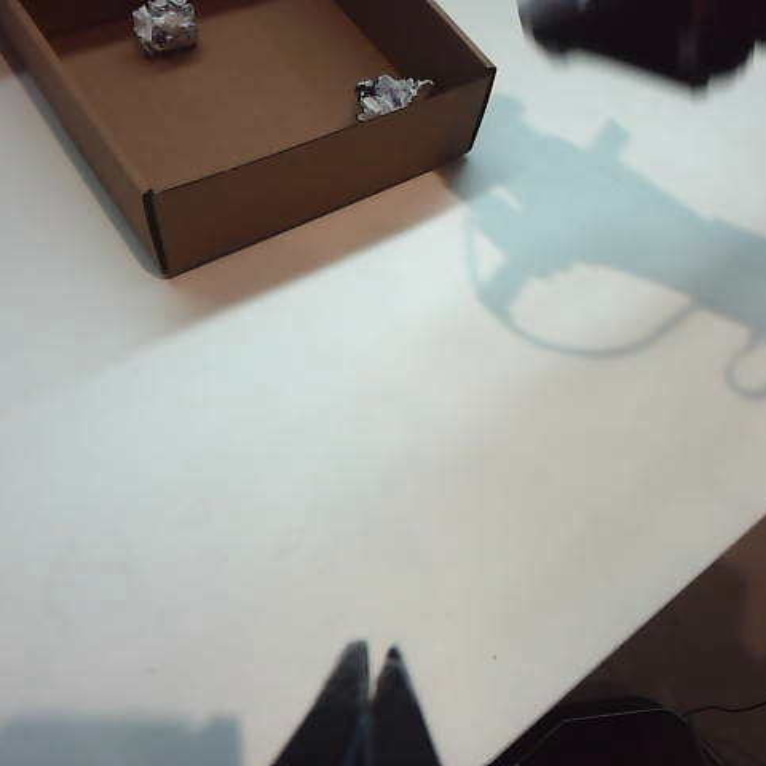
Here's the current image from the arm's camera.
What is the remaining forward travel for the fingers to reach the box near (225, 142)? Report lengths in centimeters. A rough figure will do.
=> 38 cm
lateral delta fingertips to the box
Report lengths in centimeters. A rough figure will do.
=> Left 12 cm
